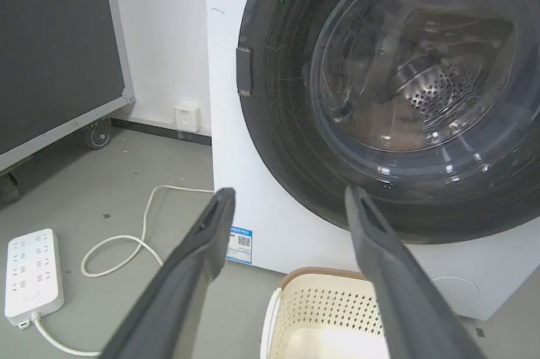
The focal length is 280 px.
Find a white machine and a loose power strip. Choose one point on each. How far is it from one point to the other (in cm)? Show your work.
White machine: pixel (295, 235), depth ≈ 56.6 cm
Loose power strip: pixel (32, 276), depth ≈ 57.8 cm
Difference across the image ≈ 57.6 cm
Depth difference = 57.8 - 56.6 = 1.2 cm
Total distance = √(difference across the image² + depth difference²) = √(57.6² + 1.2²) = 57.6 cm
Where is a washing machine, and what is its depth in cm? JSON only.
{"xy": [222, 150], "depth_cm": 49.2}
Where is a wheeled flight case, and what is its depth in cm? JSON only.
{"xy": [27, 54], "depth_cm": 69.7}
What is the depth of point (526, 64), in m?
0.350
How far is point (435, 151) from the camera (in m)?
0.456
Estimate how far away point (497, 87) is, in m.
0.383
